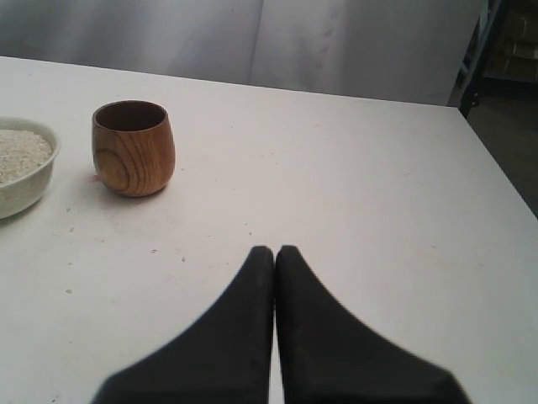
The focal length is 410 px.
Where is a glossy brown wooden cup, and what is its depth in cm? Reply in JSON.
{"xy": [133, 149], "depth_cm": 37.8}
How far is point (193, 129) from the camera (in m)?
0.55
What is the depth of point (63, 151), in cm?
47.3
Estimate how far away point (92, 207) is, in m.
0.40
